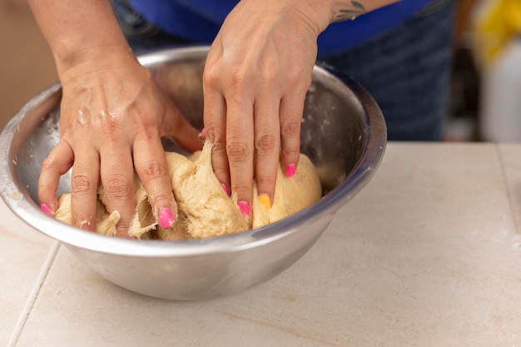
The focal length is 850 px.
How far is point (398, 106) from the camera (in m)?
1.05
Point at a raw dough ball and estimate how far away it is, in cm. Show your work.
Location: (205, 202)
Edges: (58, 217), (320, 190)
Apparent span = sqrt((320 - 58)^2 + (217 - 190)^2) = 263 px
True span: about 24.0 cm
Distance from the camera = focal length * true span / apparent span = 850 * 24.0 / 263 = 77.6 cm
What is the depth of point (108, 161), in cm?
75.4
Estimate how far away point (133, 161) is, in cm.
76.9
